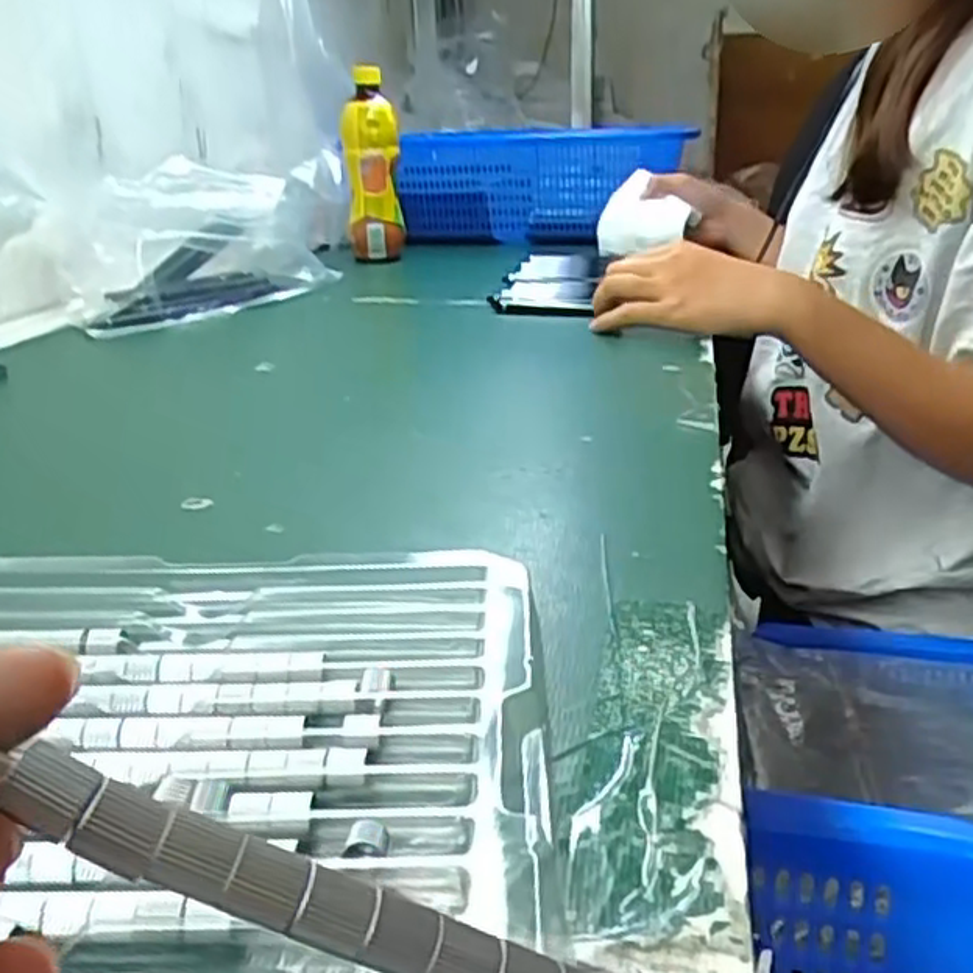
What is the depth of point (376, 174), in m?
1.033
